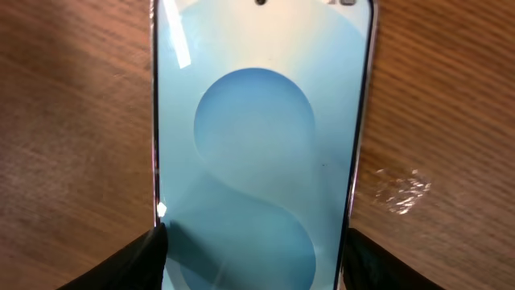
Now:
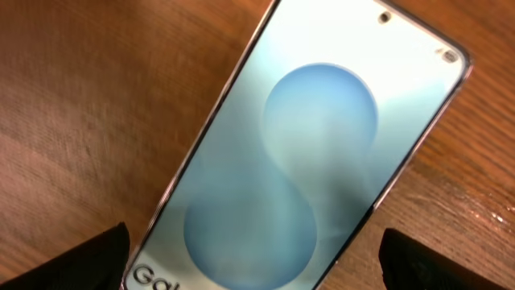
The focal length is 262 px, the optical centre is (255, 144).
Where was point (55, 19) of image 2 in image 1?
out of view
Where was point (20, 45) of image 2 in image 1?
out of view
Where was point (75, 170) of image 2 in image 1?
out of view
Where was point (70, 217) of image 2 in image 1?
out of view
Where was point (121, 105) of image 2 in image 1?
out of view
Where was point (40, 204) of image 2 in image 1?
out of view
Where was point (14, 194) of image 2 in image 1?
out of view
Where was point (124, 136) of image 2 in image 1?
out of view
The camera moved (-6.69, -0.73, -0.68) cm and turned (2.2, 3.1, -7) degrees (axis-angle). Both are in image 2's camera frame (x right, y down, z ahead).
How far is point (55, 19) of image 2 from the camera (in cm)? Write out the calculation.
In image 1: out of view, so can't triangulate
Depth by eye ≈ 9.7 cm
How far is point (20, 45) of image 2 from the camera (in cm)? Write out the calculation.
In image 1: out of view, so can't triangulate
Depth by eye ≈ 9.9 cm
